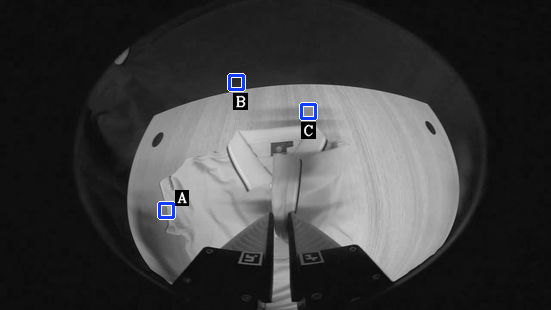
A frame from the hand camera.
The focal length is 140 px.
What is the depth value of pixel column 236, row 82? 29 centimetres
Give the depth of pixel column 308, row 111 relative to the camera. 28 centimetres
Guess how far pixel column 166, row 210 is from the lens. 21 centimetres
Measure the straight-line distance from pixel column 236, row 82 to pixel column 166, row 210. 38 centimetres
